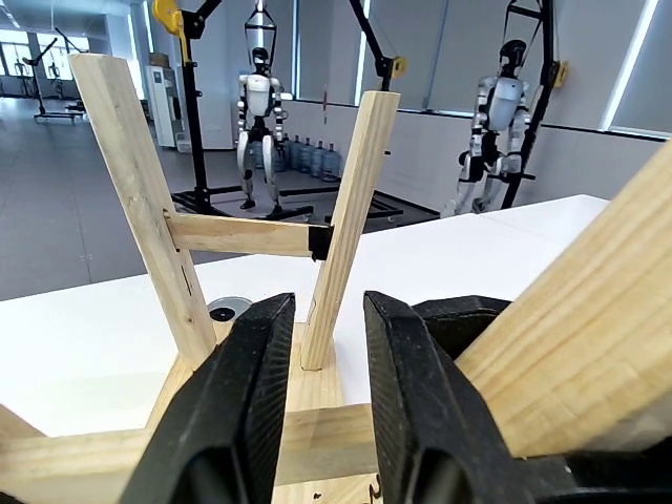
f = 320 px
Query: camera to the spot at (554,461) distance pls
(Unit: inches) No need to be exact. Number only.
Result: 3
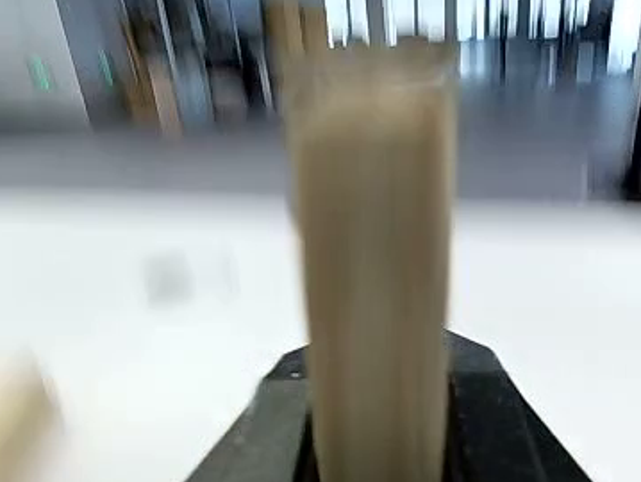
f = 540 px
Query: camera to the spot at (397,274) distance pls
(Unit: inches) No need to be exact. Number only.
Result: 2
